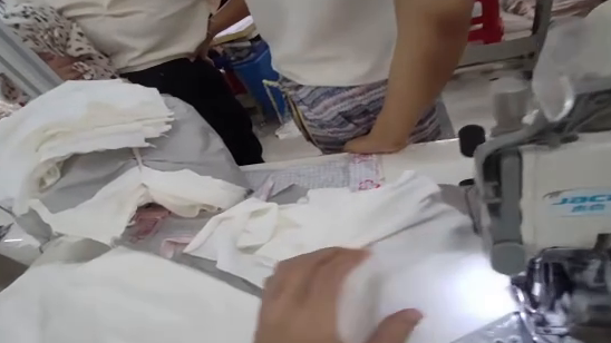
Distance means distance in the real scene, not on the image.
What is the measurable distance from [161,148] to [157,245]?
0.676 ft

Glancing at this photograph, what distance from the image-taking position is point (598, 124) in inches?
6.94

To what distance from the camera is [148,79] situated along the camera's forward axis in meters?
0.93

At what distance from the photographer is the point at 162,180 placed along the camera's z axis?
488 millimetres

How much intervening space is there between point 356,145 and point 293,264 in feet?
1.36

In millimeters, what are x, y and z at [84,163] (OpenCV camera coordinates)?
(-308, -15, 461)

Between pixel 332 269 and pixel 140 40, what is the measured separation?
2.930ft

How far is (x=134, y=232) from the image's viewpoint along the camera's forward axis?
576mm

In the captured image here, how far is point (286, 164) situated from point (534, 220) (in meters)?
0.47

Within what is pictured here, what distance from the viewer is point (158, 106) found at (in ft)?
1.81

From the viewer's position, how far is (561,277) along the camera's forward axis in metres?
0.20

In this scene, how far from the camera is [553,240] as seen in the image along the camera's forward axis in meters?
0.18

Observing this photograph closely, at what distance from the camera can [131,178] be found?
0.47 m

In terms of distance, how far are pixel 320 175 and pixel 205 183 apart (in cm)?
18.8

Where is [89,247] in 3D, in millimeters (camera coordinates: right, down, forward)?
(-369, 171, 546)

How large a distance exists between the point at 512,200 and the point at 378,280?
13.2 centimetres

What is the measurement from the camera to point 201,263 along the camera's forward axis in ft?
1.57

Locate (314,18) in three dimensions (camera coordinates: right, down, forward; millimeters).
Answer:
(8, -276, 520)
